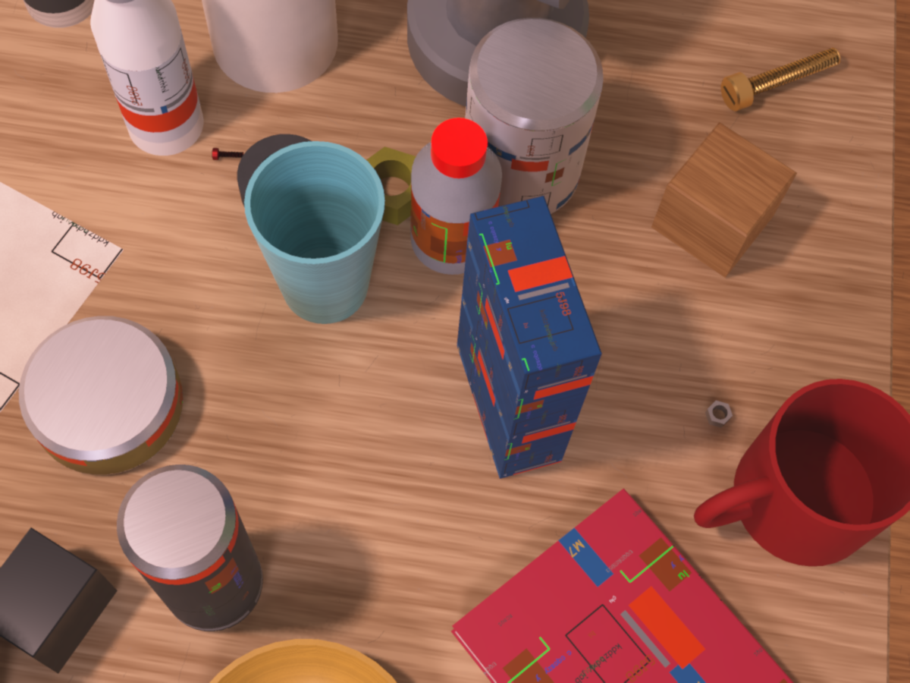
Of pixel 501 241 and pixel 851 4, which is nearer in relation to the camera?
pixel 501 241

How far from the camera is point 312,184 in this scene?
28.44 inches

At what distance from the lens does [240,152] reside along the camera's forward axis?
0.800 m

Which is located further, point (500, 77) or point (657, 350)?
point (657, 350)

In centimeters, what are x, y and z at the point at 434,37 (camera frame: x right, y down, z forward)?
(-1.3, -18.9, 80.4)

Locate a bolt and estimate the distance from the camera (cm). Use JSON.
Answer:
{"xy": [746, 88], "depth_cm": 81.4}

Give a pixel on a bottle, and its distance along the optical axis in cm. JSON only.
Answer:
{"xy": [451, 192], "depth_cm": 70.1}

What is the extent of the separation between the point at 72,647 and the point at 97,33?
33.0 centimetres

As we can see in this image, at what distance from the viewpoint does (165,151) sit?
79.9cm

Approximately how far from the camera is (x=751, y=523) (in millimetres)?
712

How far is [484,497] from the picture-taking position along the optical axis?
2.380 ft

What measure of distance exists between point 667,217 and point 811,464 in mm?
167

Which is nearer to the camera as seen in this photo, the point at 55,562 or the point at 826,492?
the point at 55,562

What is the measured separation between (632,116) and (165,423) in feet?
1.157

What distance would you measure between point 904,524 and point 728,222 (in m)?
0.796

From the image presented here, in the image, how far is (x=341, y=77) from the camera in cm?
83.1

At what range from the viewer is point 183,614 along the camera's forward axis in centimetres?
64.9

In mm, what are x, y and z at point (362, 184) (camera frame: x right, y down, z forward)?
(-51, -86, 705)

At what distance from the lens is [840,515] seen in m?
0.725
